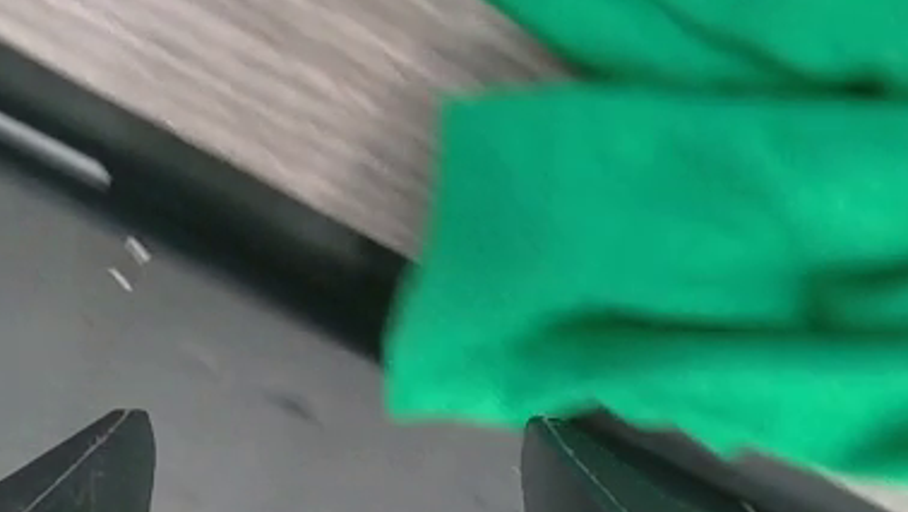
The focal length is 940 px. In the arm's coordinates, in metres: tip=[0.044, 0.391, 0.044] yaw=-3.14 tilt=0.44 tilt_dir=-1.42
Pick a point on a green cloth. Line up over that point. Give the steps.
Green cloth: pixel (803, 224)
Going straight down, the gripper lands at: (346, 356)
Gap right in the picture ≈ 0.067 m
Gap up in the picture ≈ 0.037 m
Picture right, in the arm's axes = (cos(yaw), sin(yaw)) = (cos(-3.14), sin(-3.14)) = (-1.000, -0.002)
Picture up, in the arm's axes = (-sin(yaw), cos(yaw)) = (0.002, -1.000)
Move = gap right * picture right + gap up * picture up = 0.067 * (-1.000, -0.002) + 0.037 * (0.002, -1.000) = (-0.067, -0.037) m
Goal = tip + move = (0.044, 0.391) + (-0.067, -0.037) = (-0.023, 0.354) m
Distance to move = sqrt((-0.067)^2 + (-0.037)^2) = 0.077 m
Lined up to begin with (within 0.02 m)? 0.077 >= 0.02, so no
